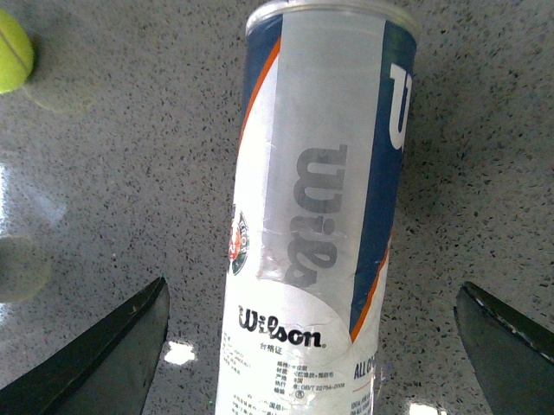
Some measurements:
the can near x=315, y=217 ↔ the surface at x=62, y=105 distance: 27.0 cm
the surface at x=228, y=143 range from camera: 22.4 cm
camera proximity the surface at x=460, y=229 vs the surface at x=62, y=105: the surface at x=460, y=229
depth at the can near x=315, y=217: 11.9 cm
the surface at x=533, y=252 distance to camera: 15.8 cm
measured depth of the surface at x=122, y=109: 26.2 cm
